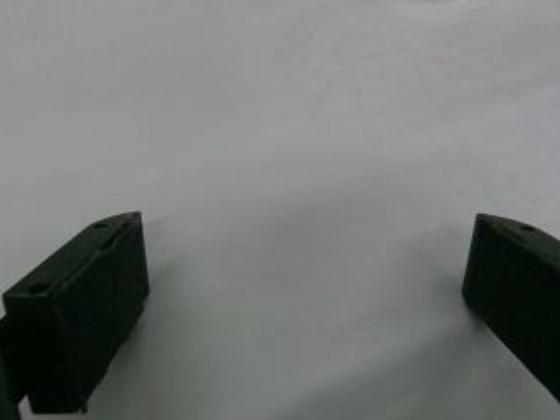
Estimate the real-world distance between pixel [63, 53] and pixel [447, 296]. Answer in a sentence. Answer: The 3D distance between pixel [63, 53] and pixel [447, 296] comes to 163 mm.
Estimate the real-world distance between pixel [177, 230] and pixel [513, 83]. Answer in a sentence. Answer: The 3D distance between pixel [177, 230] and pixel [513, 83] comes to 131 mm.
Estimate the real-world distance between pixel [496, 151] and pixel [217, 156]. Answer in a sentence. Answer: The 3D distance between pixel [496, 151] and pixel [217, 156] comes to 92 mm.
I'm trying to figure out if pixel [496, 151] or pixel [447, 296] is closer to the camera. Which? Answer in a sentence. Answer: The nearer to the camera, of pixel [496, 151] and pixel [447, 296], is pixel [447, 296].
How far is pixel [217, 156] from where the picture was taken? Answer in a sentence. Answer: Relative to the camera, pixel [217, 156] sits at a depth of 125 mm.
Guess how far pixel [63, 53] is from the lens. Answer in a sentence. Answer: The picture puts pixel [63, 53] at a depth of 148 mm.
Of pixel [177, 230] and pixel [513, 83], which sits deeper in the scene? Answer in a sentence. Answer: When pixel [177, 230] and pixel [513, 83] are compared by camera distance, the farther is pixel [513, 83].
